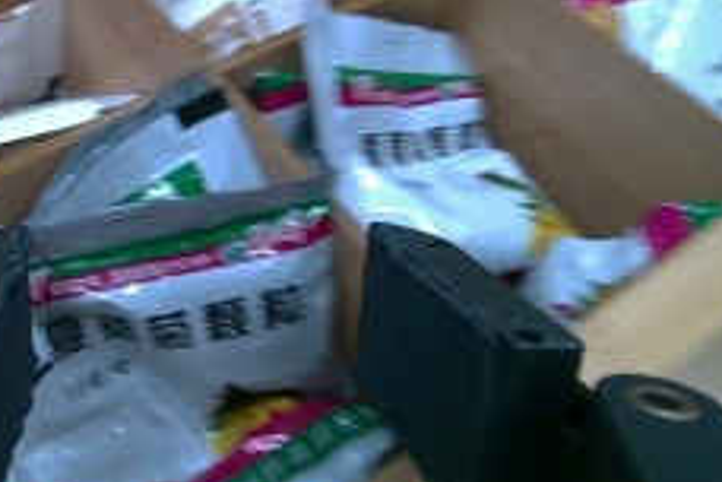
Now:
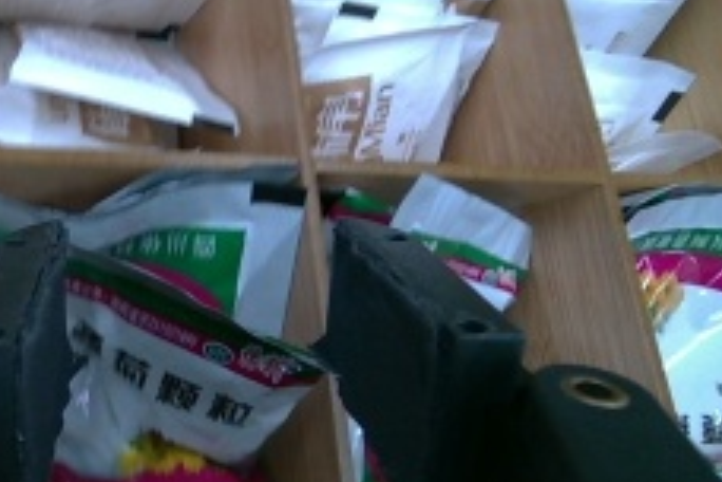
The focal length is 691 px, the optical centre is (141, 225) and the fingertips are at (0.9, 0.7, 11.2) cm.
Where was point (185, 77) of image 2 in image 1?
[79, 98]
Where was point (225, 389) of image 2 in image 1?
[263, 282]
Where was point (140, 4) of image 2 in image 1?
[9, 65]
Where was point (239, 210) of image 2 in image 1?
[177, 144]
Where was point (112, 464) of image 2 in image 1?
[208, 451]
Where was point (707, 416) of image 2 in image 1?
out of view
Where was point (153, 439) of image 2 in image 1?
[233, 397]
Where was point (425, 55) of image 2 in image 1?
out of view
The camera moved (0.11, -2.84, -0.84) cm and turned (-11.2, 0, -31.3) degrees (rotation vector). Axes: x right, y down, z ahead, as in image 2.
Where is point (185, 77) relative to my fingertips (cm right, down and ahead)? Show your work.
Same point in image 1: (79, 98)
Lens distortion: small
Without the rotation = (79, 98) rotated by (11.2, 0, 31.3) degrees = (192, -57)
Disparity in y = -57 - 77 = -134 px
Pixels from centre = -57 - 225 = -282 px
Depth = (focal length · move down - pixels from centre · move ahead) / disparity = (691 · (-2.84) - (-282) · (-0.84)) / (-134) = (-1962.44 - 236.88) / (-134) = -2199.32 / (-134) = 16.4 cm
Right of the camera = (x - centre x) · depth / focal length = (185 - 141) · 16.4 / 691 = 1.0 cm
Down from the camera = (y - centre y) · depth / focal length = (77 - 225) · 16.4 / 691 = -3.5 cm
From the fingertips = (right, down, depth) - fingertips = (1.0, -3.5, 16.4) - (0.9, 0.7, 11.2) = (0.1, -4.2, 5.2) cm
Would closing now pinch that exact spot? no
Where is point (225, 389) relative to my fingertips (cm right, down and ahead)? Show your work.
Same point in image 1: (263, 282)
Lens distortion: small
Without the rotation = (263, 282) rotated by (11.2, 0, 31.3) degrees = (251, 208)
Disparity in y = 208 - 389 = -181 px
Pixels from centre = 208 - 225 = -17 px
Depth = (focal length · move down - pixels from centre · move ahead) / disparity = (691 · (-2.84) - (-17) · (-0.84)) / (-181) = (-1962.44 - 14.28) / (-181) = -1976.72 / (-181) = 10.9 cm
Right of the camera = (x - centre x) · depth / focal length = (225 - 141) · 10.9 / 691 = 1.3 cm
Down from the camera = (y - centre y) · depth / focal length = (389 - 225) · 10.9 / 691 = 2.6 cm
From the fingertips = (right, down, depth) - fingertips = (1.3, 2.6, 10.9) - (0.9, 0.7, 11.2) = (0.4, 1.9, -0.3) cm
Would closing now pinch that exact spot? maybe
